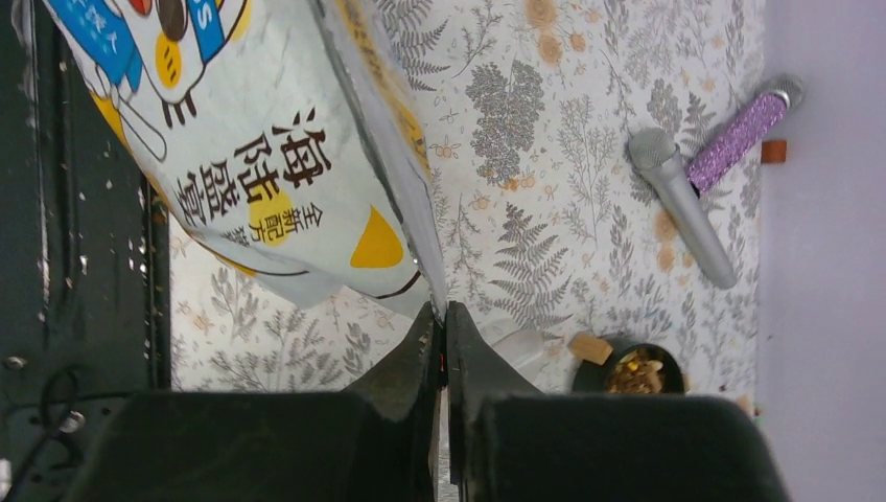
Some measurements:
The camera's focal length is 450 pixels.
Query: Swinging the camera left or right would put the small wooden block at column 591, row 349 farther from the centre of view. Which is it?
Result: Left.
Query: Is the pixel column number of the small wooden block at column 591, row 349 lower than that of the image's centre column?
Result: No.
